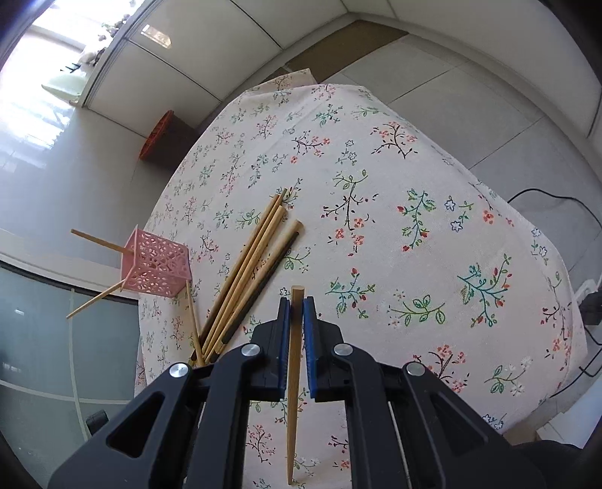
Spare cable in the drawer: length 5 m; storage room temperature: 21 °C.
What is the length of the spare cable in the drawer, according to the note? The spare cable in the drawer is 5 m long.
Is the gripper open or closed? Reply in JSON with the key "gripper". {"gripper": "closed"}
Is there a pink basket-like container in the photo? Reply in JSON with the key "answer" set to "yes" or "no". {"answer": "yes"}
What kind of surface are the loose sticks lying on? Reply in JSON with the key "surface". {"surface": "a table covered with a white cloth with a floral print"}
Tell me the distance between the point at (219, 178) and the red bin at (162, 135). around 66.1 centimetres
